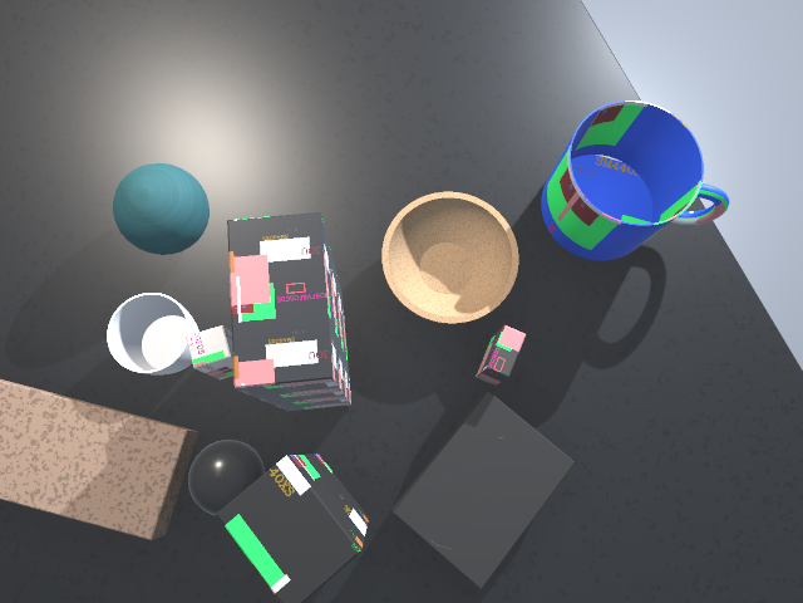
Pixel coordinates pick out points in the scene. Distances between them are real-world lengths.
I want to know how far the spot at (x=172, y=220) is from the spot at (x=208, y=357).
around 104mm
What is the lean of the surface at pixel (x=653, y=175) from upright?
around 1°
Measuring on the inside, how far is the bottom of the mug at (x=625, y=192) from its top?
around 80mm
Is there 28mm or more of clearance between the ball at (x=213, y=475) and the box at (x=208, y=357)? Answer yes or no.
yes
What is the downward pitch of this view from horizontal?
around 77°
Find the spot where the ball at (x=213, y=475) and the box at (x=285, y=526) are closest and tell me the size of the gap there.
around 4mm
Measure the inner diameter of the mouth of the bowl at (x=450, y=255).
around 91mm
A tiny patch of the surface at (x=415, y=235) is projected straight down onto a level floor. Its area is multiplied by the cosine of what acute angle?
around 43°
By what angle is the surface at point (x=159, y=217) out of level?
around 35°
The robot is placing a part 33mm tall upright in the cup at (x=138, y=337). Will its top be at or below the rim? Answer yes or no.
yes
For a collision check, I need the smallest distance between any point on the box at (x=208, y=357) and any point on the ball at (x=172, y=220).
around 74mm
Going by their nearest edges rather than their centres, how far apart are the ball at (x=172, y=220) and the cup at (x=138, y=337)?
around 34mm
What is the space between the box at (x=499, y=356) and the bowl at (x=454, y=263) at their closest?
around 14mm
